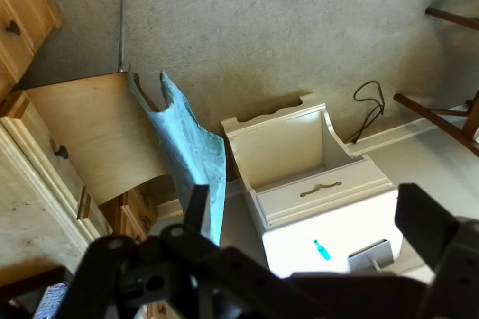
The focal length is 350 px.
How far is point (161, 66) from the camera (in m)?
1.323
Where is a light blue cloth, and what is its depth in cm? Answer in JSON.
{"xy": [187, 152], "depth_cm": 63.2}
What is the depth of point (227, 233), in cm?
152.1
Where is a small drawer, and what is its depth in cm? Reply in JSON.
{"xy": [349, 179], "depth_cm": 111.3}
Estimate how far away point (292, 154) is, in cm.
158.3
